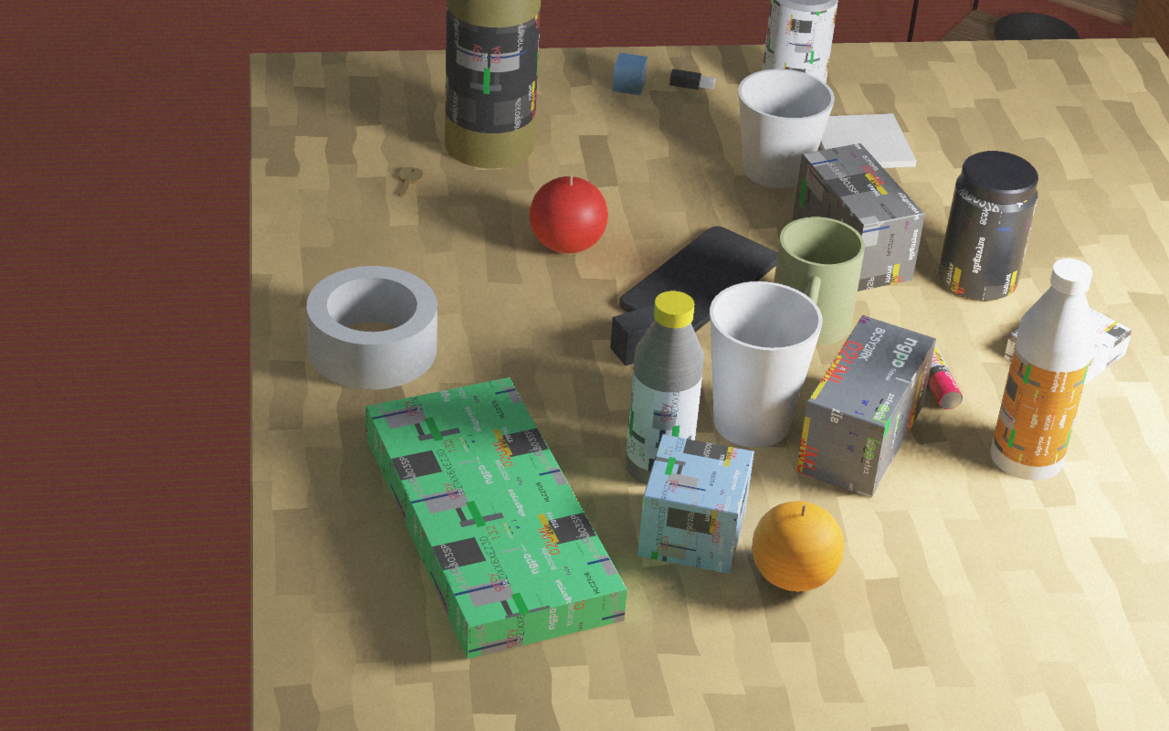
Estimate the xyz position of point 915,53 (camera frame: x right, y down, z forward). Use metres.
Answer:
(0.355, -0.335, 2.234)

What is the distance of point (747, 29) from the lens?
375.4cm

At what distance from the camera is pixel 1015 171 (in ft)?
6.031

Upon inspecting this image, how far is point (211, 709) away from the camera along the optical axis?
95.97 inches

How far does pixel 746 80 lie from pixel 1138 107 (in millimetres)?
454

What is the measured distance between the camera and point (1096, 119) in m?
2.149

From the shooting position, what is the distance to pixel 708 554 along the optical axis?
5.214ft

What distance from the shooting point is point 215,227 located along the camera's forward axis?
3191mm

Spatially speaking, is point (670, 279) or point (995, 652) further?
point (670, 279)

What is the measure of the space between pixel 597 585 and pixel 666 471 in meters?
0.113

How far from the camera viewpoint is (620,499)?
1657 mm

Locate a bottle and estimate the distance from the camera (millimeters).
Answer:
[1046, 376], 1636 millimeters

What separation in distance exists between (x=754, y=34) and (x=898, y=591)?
2.283m

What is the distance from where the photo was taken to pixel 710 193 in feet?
6.574

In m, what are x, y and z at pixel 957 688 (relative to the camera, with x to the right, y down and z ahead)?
(0.272, 0.235, 1.518)

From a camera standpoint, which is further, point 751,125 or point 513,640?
point 751,125

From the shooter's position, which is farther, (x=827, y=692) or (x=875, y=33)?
(x=875, y=33)

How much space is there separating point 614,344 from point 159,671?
0.945 m
